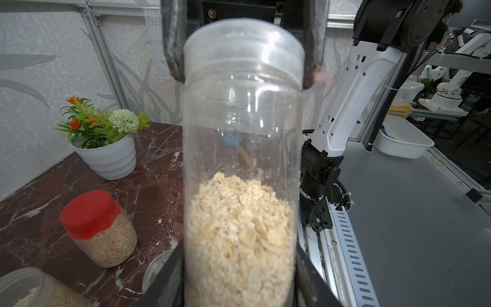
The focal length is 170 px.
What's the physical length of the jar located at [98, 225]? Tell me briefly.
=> Approximately 13.6 centimeters.
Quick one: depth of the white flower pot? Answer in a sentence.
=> It's 44.0 centimeters away.
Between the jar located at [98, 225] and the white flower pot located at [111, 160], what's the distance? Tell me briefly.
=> Estimated: 22.6 centimeters.
